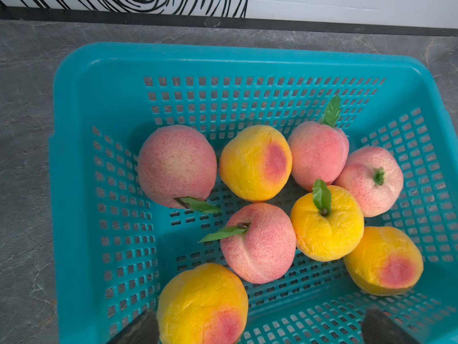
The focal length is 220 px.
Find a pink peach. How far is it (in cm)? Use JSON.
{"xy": [176, 167], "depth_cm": 17.7}
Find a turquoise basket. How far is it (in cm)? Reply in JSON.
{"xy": [124, 89], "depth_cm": 17.0}
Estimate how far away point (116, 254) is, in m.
0.154
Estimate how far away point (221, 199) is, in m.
0.253
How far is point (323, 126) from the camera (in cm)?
22.6
